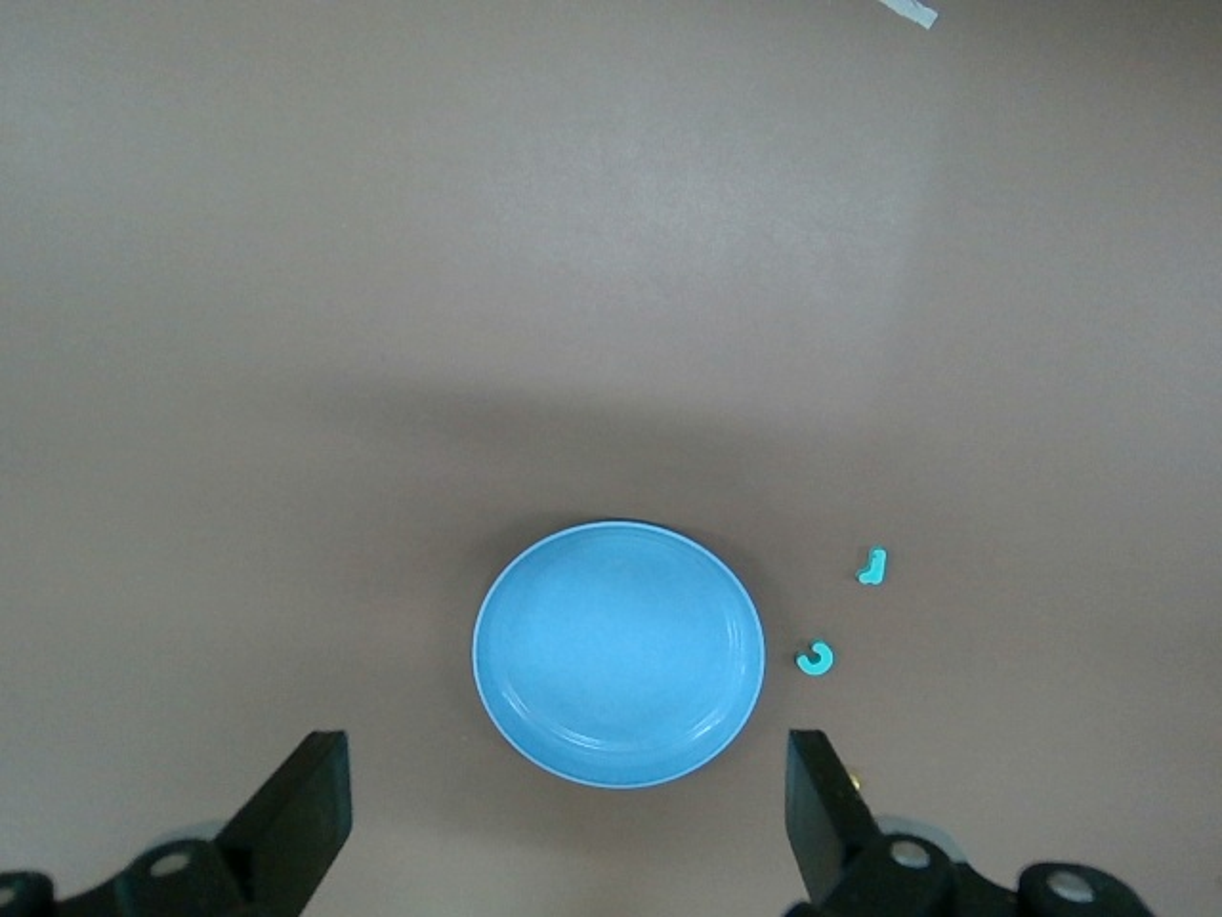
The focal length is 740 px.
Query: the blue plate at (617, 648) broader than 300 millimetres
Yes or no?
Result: no
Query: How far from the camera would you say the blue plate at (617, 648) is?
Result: 52.0 centimetres
